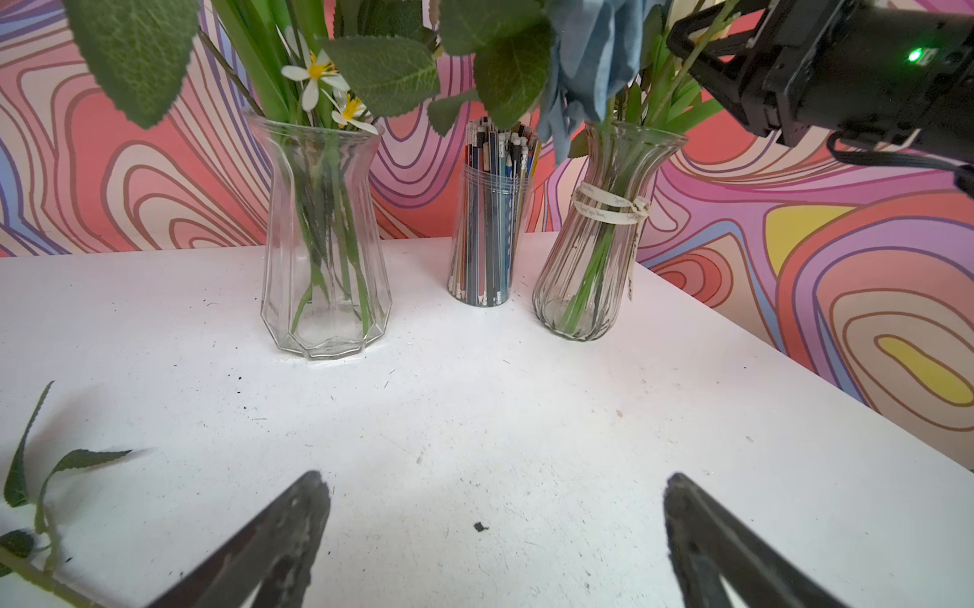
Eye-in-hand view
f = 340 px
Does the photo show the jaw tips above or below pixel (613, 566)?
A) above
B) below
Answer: A
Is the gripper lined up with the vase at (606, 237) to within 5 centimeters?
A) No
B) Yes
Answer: A
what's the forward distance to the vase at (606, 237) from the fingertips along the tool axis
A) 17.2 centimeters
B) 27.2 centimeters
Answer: B
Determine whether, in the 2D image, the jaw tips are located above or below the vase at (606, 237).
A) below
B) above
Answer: A
